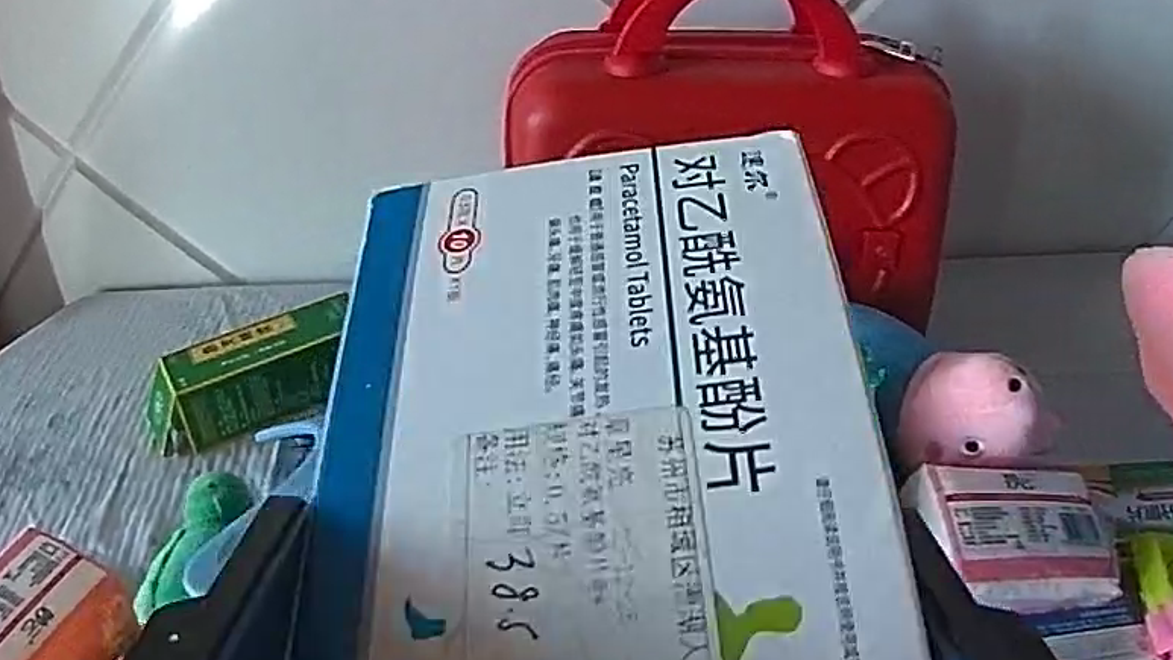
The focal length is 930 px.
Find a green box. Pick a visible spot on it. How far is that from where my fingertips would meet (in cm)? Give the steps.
Where the fingertips would meet: at (580, 514), depth ≈ 13.1 cm
Green box: at (246, 380), depth ≈ 60.6 cm
Forward = object depth − fingertip depth = 60.6 − 13.1 = 47.5 cm
Right of the fingertips ≈ -22.9 cm
Down from the fingertips ≈ 3.9 cm
Total distance = √(forward² + right² + down²) = √(47.5² + (-22.9)² + 3.9²) = 52.9 cm
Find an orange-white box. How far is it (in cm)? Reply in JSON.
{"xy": [26, 622], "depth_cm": 40.6}
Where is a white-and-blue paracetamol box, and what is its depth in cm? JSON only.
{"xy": [603, 554], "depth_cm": 9.7}
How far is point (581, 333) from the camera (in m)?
0.113
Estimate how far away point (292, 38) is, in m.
0.697
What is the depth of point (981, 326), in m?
0.706
